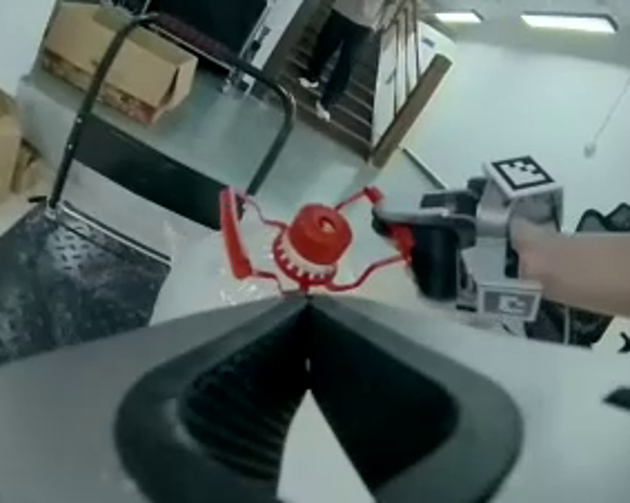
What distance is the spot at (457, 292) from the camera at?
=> 0.337 m or so.
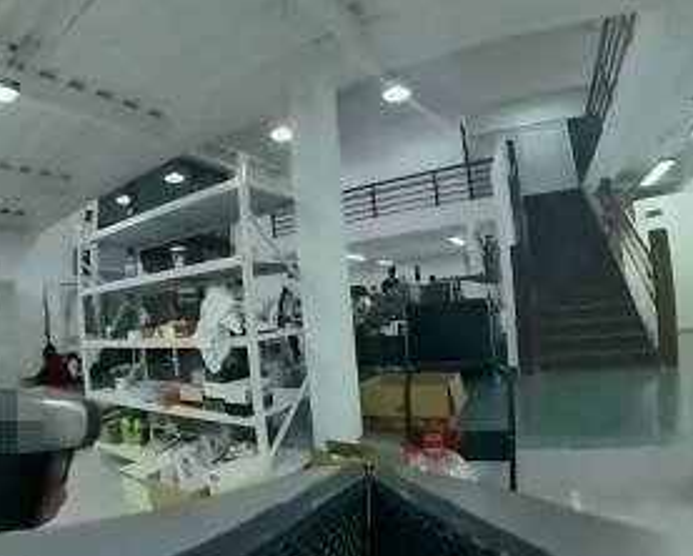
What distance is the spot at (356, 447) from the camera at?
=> 2.005 m or so.
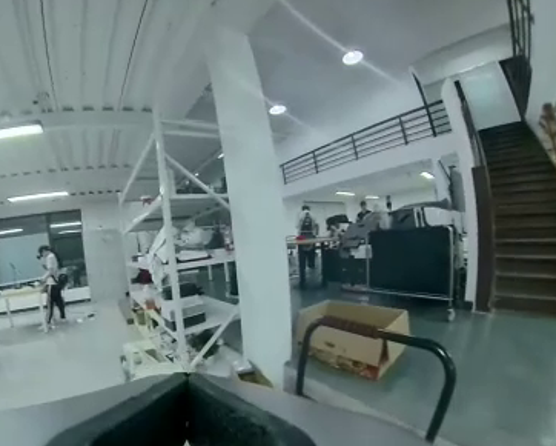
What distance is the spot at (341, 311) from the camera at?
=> 1.735 m or so.
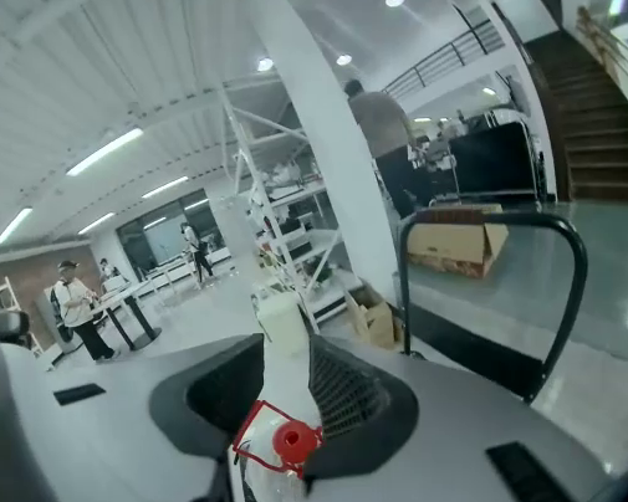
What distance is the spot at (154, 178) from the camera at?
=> 3.508 m or so.
